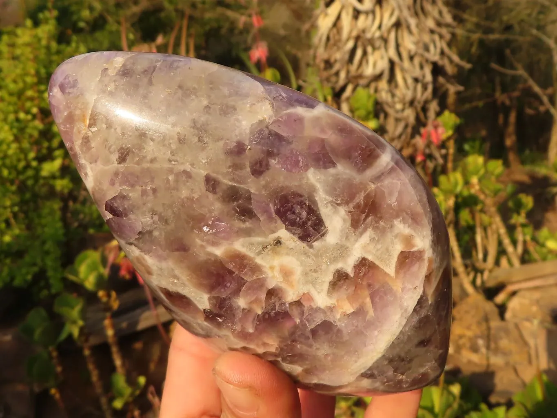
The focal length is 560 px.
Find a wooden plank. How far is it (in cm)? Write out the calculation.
Position in the image: (124, 316)
Edge pixels: (85, 326), (163, 306)
Apparent size = √((163 − 85)² + (326 − 306)²) = 81 px
True size ≈ 13.7 cm
Depth = focal length × true size / apparent size = 560 × 13.7 / 81 = 94.7 cm
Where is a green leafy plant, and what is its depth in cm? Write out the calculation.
Position in the image: (97, 283)
Edge pixels: (92, 250), (132, 407)
Apparent size = √((132 − 92)² + (407 − 250)²) = 162 px
True size ≈ 21.6 cm
Depth = focal length × true size / apparent size = 560 × 21.6 / 162 = 74.7 cm
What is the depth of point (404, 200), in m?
0.484
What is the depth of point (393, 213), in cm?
48.1
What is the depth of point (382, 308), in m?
0.478
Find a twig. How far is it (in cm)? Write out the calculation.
Position in the image: (497, 223)
Edge pixels: (476, 181), (518, 265)
Apparent size = √((518 − 476)² + (265 − 181)²) = 94 px
True size ≈ 16.6 cm
Depth = focal length × true size / apparent size = 560 × 16.6 / 94 = 98.9 cm
